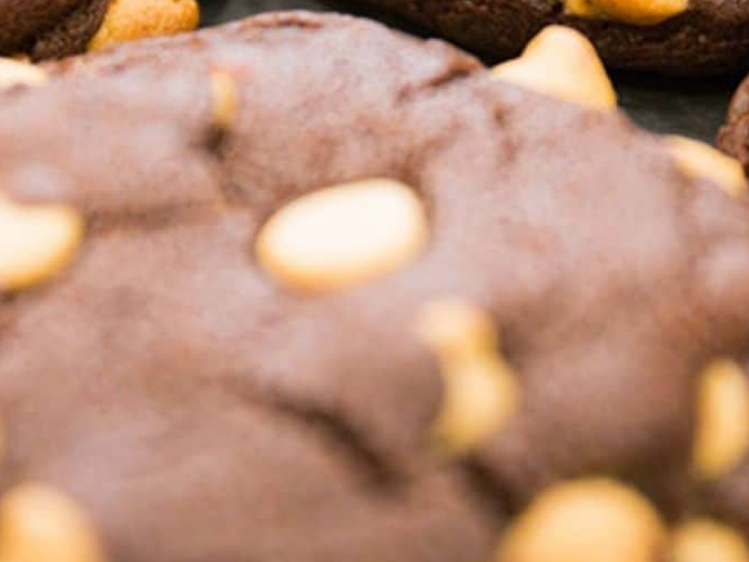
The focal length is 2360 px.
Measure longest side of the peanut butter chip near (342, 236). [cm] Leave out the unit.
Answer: 1.1
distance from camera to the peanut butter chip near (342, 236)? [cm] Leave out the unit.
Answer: 14.9
